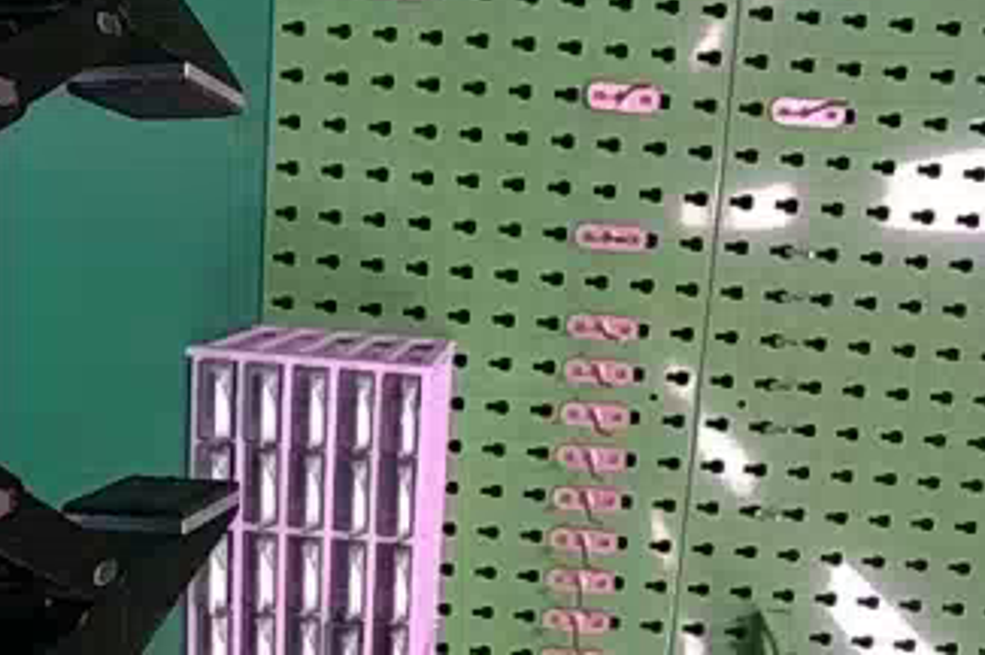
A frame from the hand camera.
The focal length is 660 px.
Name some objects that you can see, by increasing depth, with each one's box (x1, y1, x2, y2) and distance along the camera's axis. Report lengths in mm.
pink storage organizer: [188, 328, 455, 655], 590 mm
pink pegboard hook: [770, 97, 855, 130], 701 mm
pink pegboard hook: [585, 82, 664, 115], 701 mm
pink pegboard hook: [576, 224, 655, 252], 718 mm
pink pegboard hook: [567, 315, 643, 343], 727 mm
pink pegboard hook: [564, 358, 639, 388], 733 mm
pink pegboard hook: [561, 400, 633, 437], 738 mm
pink pegboard hook: [555, 446, 627, 476], 744 mm
pink pegboard hook: [552, 485, 621, 516], 748 mm
pink pegboard hook: [549, 528, 618, 555], 757 mm
pink pegboard hook: [546, 570, 615, 594], 759 mm
pink pegboard hook: [543, 610, 612, 637], 764 mm

